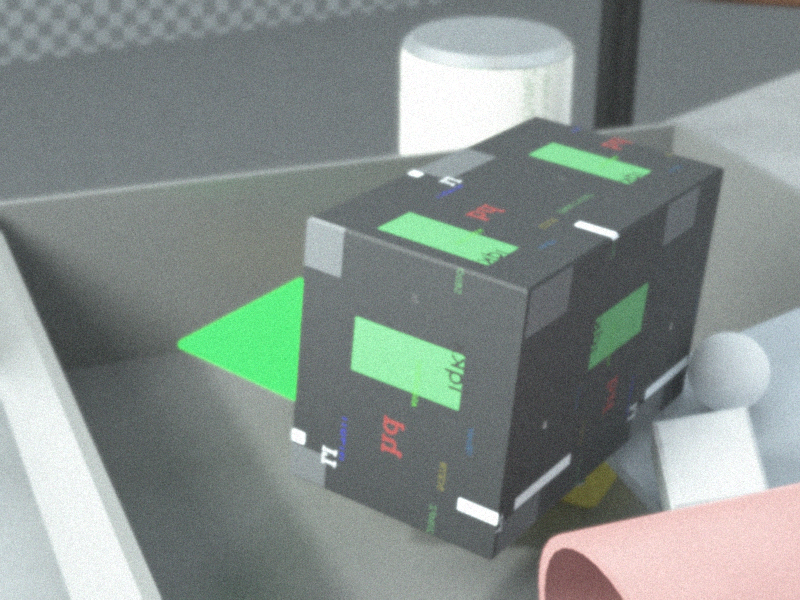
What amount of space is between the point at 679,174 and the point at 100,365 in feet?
0.866

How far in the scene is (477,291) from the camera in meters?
0.382

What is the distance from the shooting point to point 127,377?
2.002 feet

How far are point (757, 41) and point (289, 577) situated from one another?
3.107m

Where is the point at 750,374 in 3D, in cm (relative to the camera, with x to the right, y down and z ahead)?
(10.7, 2.3, 47.7)

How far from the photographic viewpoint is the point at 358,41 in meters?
3.372

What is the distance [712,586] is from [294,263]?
0.337 metres

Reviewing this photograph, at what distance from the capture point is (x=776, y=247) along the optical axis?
61.8 cm

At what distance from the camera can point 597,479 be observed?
0.521m

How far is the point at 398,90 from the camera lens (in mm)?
3044

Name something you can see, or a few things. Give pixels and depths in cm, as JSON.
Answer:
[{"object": "box", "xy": [497, 326], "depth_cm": 38.2}]

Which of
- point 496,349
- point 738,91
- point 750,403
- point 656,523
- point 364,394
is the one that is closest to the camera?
point 656,523

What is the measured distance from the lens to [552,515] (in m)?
0.523

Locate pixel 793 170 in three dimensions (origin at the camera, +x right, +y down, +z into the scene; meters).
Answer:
(0.214, -0.071, 0.850)

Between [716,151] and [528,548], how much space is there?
22.2cm

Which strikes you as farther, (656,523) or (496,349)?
(496,349)

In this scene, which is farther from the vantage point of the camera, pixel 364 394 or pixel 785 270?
pixel 785 270

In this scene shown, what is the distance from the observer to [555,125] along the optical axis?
1.618ft
